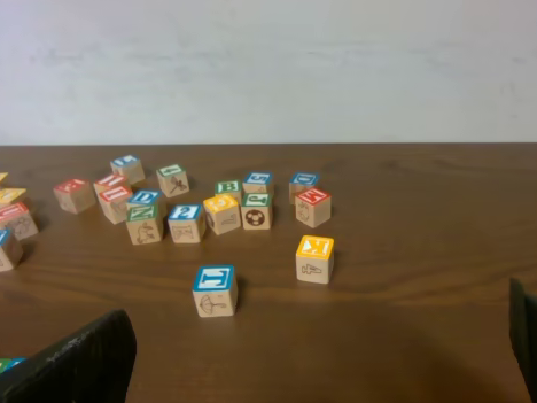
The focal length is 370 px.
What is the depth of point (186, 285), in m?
0.343
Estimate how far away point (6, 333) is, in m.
0.299
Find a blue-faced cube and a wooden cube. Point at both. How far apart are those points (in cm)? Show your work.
Blue-faced cube: pixel (186, 223), depth ≈ 38.0 cm
Wooden cube: pixel (215, 284), depth ≈ 30.1 cm
Offset in the image plane ≈ 6.7 cm
Depth offset = 38.0 - 30.1 = 7.9 cm
Distance = √(offset in the image plane² + depth offset²) = √(6.7² + 7.9²) = 10.4 cm
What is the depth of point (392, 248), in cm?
38.1
